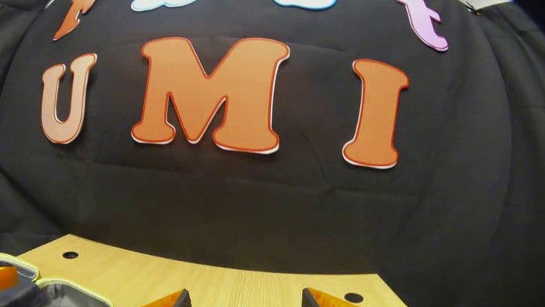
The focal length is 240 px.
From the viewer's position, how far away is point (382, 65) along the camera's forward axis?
1.805 ft

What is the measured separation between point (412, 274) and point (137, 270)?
2.905 feet

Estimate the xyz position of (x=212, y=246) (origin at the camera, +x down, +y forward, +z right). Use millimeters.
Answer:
(287, 592, -162)

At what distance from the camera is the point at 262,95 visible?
54.1 cm

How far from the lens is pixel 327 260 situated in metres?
0.608

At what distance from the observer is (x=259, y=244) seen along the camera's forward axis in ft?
1.953

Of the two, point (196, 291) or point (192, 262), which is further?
point (192, 262)

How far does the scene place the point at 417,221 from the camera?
0.599 m

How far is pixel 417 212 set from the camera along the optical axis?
0.596 metres

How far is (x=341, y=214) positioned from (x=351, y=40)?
1.710 feet

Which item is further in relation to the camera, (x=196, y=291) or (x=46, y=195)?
(x=46, y=195)

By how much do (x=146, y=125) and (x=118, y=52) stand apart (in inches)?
11.29

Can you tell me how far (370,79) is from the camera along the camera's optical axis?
553mm

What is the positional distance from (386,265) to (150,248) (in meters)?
0.741

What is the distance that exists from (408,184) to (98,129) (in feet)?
2.888

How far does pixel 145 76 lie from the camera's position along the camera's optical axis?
1.736 feet

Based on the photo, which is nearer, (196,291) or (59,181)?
(196,291)

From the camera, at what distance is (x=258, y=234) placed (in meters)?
0.590

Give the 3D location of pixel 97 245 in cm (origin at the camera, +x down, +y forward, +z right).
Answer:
(32.8, 57.5, -57.7)

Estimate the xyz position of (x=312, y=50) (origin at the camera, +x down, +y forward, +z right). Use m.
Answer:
(-0.295, 0.541, 0.107)

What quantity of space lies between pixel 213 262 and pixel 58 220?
610 mm
